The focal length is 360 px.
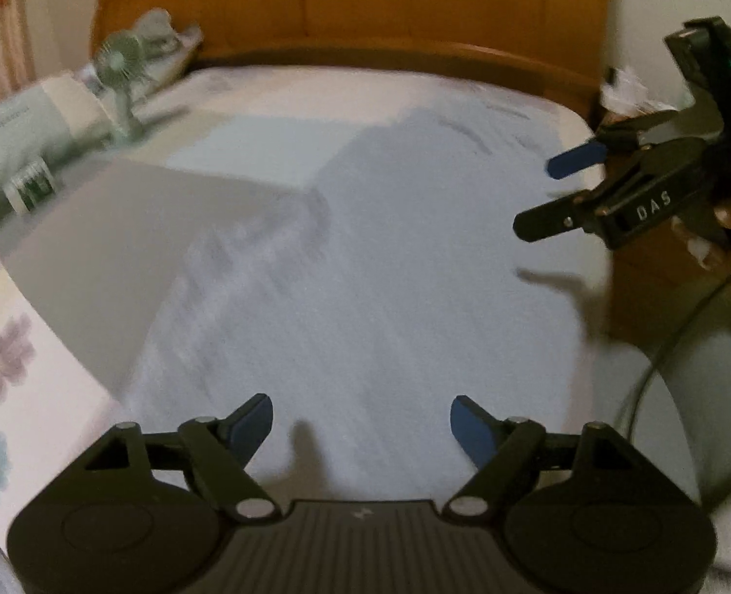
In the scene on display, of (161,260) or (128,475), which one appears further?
(161,260)

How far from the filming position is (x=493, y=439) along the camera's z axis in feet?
0.35

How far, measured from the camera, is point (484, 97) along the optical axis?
54.1 centimetres

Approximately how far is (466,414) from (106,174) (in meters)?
0.57

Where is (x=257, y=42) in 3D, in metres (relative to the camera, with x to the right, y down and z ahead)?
(-0.277, -0.665, 0.748)

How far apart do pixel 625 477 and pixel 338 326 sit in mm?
185

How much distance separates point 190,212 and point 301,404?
0.25 meters

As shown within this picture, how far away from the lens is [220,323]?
8.82 inches

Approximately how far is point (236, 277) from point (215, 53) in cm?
92.4

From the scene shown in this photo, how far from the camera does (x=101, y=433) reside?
18.0 cm

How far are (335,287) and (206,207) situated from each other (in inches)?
7.30

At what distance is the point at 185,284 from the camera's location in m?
0.24

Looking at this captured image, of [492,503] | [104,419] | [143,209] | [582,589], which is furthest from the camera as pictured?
[143,209]

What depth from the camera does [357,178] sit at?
0.33 metres

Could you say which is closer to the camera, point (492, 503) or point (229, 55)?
point (492, 503)

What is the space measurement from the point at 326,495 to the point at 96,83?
1.10 meters

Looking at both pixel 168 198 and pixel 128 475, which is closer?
pixel 128 475

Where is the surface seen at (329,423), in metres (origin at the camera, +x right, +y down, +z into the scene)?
(-0.019, 0.066, 0.184)

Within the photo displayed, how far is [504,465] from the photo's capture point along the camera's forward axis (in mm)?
72

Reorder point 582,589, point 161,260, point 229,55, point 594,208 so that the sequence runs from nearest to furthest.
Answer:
point 582,589
point 594,208
point 161,260
point 229,55

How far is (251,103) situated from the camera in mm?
561

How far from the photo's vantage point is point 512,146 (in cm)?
37.9

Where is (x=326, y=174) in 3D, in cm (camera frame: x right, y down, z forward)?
(-3.9, -12.4, 35.4)
